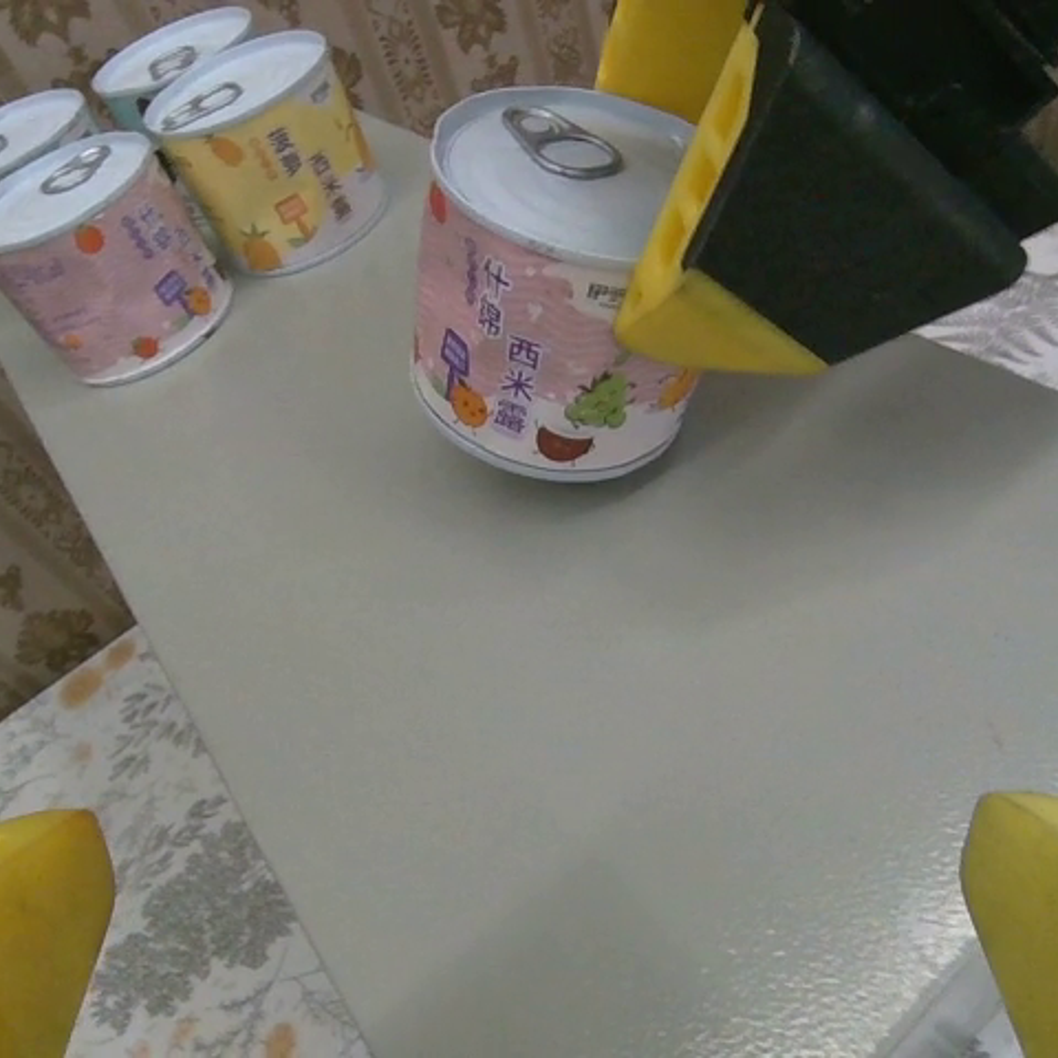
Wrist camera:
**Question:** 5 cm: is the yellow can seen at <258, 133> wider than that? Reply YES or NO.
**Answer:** YES.

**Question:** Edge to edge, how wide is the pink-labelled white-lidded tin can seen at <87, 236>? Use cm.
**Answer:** Approximately 6.9 cm.

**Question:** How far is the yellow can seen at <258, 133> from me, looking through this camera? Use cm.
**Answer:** Somewhere near 30.5 cm.

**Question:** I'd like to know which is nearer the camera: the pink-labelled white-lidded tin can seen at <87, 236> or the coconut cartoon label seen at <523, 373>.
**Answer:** That's the coconut cartoon label.

